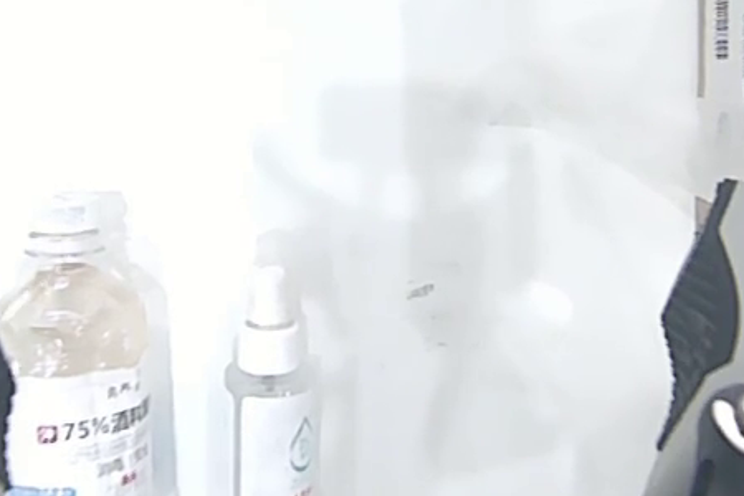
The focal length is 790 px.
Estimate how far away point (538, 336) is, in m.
0.374
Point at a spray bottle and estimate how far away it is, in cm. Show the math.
Position in the image: (275, 452)
Opposite edges: (233, 416), (319, 413)
Span in pixels = √((319 - 233)² + (416 - 413)²) = 86 px
Physical span ≈ 3.7 cm
Depth = focal length · physical span / span in pixels = 790 · 3.7 / 86 = 34.0 cm
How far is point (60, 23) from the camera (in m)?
0.342
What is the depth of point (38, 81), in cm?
34.4
